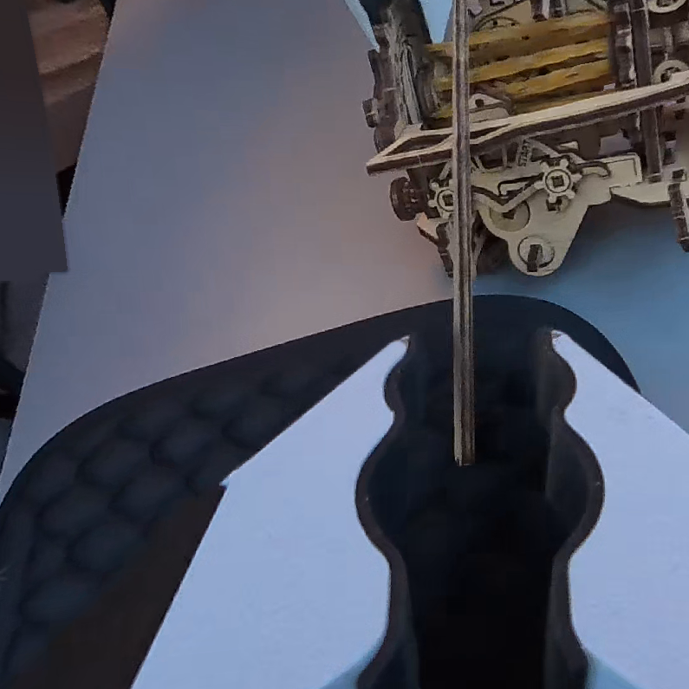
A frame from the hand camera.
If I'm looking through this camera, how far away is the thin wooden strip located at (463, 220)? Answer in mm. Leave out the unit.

155

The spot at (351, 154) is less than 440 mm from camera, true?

Yes.

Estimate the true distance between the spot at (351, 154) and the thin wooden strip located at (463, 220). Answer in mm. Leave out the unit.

134

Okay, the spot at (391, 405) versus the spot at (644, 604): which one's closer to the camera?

spot at (644, 604)

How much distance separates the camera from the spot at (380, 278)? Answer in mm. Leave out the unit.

234

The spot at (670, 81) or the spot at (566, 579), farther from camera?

spot at (670, 81)

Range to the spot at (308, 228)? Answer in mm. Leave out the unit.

265

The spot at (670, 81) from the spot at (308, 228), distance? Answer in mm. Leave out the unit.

145

